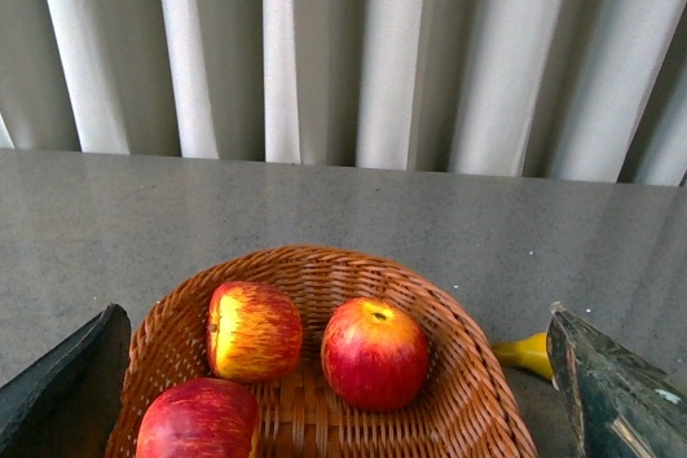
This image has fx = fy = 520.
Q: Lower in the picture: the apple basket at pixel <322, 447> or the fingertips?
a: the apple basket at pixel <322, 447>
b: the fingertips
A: a
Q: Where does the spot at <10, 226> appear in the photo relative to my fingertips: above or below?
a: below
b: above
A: b
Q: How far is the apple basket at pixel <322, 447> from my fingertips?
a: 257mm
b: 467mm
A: a
